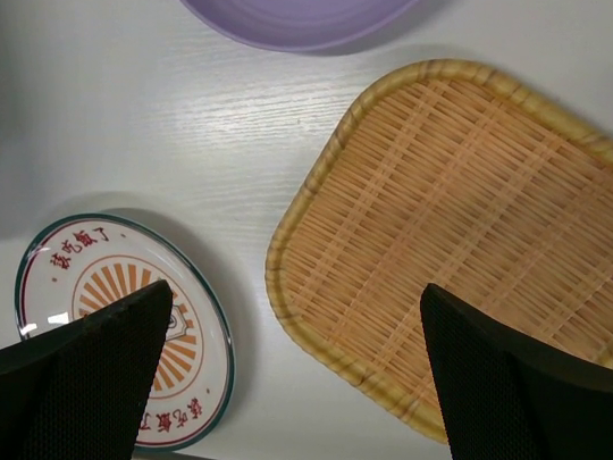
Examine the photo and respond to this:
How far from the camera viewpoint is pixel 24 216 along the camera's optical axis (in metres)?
0.365

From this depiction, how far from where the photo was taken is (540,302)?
249 millimetres

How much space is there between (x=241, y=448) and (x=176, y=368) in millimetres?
84

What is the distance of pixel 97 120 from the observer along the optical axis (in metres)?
0.322

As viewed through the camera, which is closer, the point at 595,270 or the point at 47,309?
the point at 595,270

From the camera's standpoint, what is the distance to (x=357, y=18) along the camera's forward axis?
242 millimetres

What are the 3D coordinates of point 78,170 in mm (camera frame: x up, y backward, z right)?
(45, -338, -172)

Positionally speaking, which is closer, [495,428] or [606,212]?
[495,428]

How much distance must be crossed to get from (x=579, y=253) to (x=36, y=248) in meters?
0.369

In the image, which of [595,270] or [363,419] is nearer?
[595,270]

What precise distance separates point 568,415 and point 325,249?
219mm

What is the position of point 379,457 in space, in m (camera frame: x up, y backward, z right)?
(-0.165, -0.319, 0.053)

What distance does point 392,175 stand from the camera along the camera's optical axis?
25.7 cm

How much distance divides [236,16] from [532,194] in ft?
0.644

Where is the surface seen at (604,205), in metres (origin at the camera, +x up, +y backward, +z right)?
(0.013, -0.222, 0.152)

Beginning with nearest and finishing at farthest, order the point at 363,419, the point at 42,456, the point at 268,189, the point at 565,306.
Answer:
the point at 42,456
the point at 565,306
the point at 268,189
the point at 363,419

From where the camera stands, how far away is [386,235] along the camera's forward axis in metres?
0.270

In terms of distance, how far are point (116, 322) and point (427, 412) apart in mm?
229

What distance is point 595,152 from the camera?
0.212m

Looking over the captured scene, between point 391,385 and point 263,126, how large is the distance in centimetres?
18.4

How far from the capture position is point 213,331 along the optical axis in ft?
1.057

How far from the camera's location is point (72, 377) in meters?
0.088

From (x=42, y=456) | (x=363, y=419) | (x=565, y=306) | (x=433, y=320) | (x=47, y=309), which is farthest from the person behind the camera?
(x=47, y=309)
